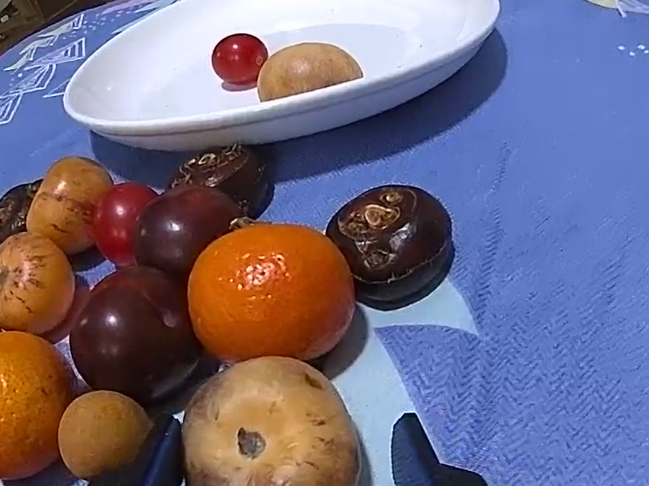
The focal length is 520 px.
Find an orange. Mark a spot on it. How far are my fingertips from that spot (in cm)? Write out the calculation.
Where the fingertips would meet: at (294, 438), depth: about 12.9 cm
Orange: at (270, 290), depth: about 12.5 cm
Forward = object depth - fingertip depth = 12.5 - 12.9 = -0.4 cm
Right of the fingertips: about -0.6 cm
Down from the fingertips: about -3.8 cm
Total distance = sqrt(forward^2 + right^2 + down^2) = sqrt((-0.4)^2 + (-0.6)^2 + (-3.8)^2) = 3.9 cm
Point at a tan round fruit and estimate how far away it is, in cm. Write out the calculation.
Position in the image: (270, 433)
Edges: (185, 459), (358, 446)
Size in pixels = sqrt((358 - 185)^2 + (459 - 446)^2) = 173 px
Physical size: about 3.9 cm
Distance = focal length * physical size / size in pixels = 520 * 3.9 / 173 = 11.7 cm
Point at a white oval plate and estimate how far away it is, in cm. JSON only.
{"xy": [410, 18], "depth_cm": 28.7}
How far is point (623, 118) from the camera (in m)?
0.196
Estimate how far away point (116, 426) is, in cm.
12.5
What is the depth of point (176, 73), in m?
0.313
